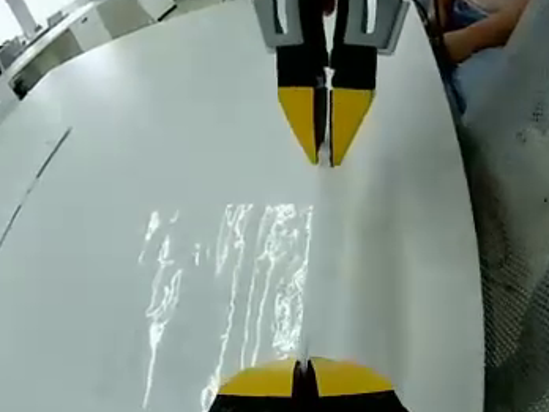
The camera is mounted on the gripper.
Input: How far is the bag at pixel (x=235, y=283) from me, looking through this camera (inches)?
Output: 9.3 in.
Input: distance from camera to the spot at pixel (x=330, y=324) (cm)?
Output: 19.8 cm.
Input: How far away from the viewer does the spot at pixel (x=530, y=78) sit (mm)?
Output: 176 mm.
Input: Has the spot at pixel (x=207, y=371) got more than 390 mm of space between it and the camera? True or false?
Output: False.
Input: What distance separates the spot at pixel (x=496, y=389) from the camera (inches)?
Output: 5.6 in.
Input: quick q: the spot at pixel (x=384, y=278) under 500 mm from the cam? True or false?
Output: True.
